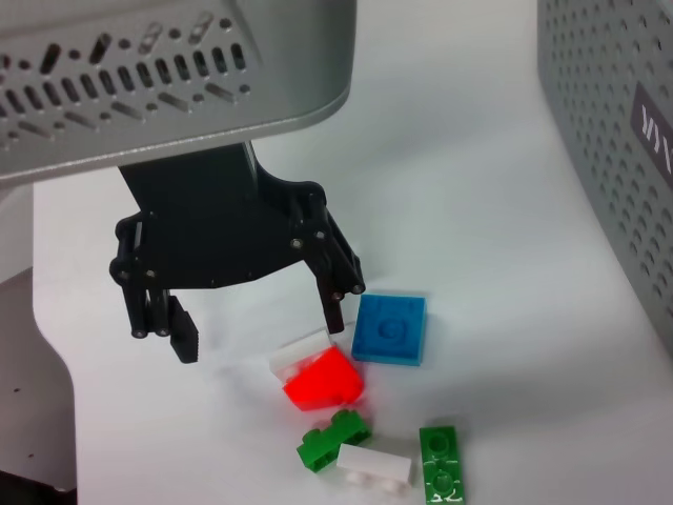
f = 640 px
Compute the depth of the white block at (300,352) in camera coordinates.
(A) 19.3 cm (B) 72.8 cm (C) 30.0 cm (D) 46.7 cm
C
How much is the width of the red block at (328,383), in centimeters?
2.2 cm
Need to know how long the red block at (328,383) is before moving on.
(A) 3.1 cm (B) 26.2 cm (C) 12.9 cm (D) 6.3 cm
A
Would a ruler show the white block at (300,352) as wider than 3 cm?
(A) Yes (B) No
B
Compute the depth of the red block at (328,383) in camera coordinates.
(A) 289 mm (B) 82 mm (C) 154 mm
A
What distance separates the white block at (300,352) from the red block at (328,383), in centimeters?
2.1 cm
